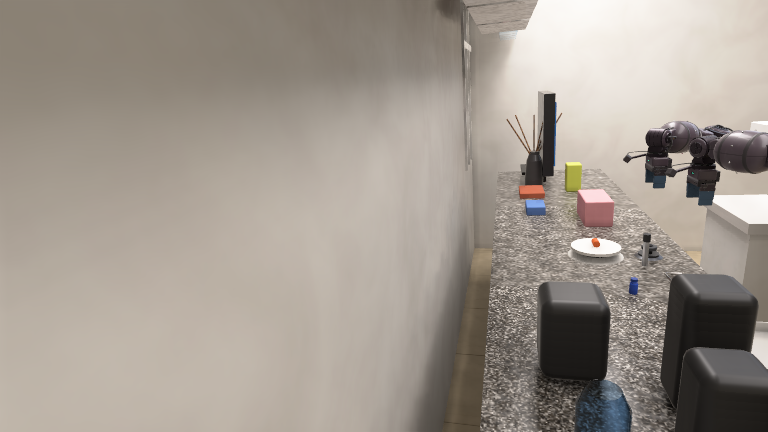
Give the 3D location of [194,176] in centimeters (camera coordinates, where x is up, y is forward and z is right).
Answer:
(4.1, 45.7, -19.5)

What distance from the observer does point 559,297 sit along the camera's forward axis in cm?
109.5

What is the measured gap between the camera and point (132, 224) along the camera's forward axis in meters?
0.381

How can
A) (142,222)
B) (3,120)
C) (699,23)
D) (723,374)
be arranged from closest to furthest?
(3,120) → (142,222) → (723,374) → (699,23)

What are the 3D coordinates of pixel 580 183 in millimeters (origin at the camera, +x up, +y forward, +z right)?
(207, 2828, 1252)

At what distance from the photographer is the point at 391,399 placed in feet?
4.041

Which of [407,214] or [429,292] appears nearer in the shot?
[407,214]

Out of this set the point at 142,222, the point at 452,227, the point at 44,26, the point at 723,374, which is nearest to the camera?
the point at 44,26

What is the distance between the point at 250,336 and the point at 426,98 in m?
1.446

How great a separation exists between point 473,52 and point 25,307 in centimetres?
411.8

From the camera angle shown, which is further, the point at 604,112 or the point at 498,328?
the point at 604,112

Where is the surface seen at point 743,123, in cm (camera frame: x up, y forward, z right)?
(75.4, 362.2, 293.2)

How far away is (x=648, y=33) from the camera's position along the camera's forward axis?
360.5cm

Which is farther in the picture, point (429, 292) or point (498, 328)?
point (429, 292)

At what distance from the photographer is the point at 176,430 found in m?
0.430

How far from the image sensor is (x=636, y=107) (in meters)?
3.781

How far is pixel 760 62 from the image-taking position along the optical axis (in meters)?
3.476

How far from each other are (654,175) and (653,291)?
17.46 inches

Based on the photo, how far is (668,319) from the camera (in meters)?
1.012

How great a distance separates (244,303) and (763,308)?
2.369 m

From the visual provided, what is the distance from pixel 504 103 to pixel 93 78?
4026 millimetres

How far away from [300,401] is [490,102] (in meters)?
3.791

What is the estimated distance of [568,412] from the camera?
1.023 metres
